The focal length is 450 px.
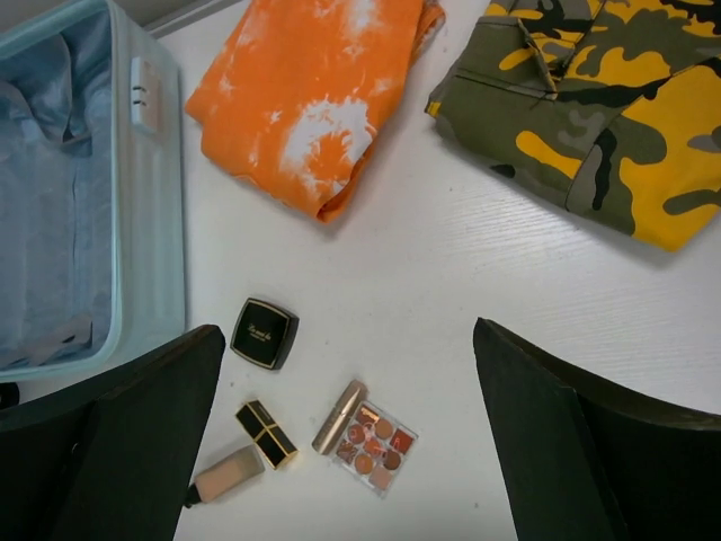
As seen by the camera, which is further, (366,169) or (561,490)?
(366,169)

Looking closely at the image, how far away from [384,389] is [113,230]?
0.31 metres

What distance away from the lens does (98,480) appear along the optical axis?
0.08 m

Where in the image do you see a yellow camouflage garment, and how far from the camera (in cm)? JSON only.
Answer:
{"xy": [598, 108], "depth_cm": 37.0}

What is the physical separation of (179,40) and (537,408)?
0.68 metres

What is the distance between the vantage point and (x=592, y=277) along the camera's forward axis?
1.291ft

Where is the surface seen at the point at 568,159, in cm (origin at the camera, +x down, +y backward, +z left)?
(-9.8, -37.7, -17.5)

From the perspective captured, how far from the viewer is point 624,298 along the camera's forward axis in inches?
15.07

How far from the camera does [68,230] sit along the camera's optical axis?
632 millimetres

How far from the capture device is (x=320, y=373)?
472 millimetres

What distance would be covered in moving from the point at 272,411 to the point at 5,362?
0.39 m

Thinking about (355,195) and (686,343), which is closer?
(686,343)

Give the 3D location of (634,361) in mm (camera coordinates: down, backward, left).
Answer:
(74, -374, -231)

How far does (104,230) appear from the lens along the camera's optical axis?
1.934 feet

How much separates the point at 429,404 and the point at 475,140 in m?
0.25

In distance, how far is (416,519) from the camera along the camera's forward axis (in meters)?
0.42

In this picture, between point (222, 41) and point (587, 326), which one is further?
point (222, 41)

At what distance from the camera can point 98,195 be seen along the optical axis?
2.004 ft
